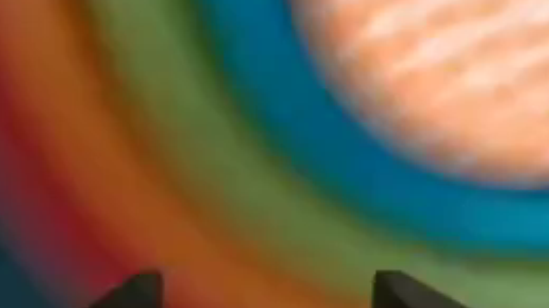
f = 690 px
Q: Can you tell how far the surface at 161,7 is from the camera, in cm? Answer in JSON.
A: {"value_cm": 16.4}
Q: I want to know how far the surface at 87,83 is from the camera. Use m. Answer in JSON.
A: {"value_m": 0.161}
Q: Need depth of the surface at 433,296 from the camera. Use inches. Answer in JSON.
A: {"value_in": 3.7}
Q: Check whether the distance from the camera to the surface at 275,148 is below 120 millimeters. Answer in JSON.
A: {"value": false}
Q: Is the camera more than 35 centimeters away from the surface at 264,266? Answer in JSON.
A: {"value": false}
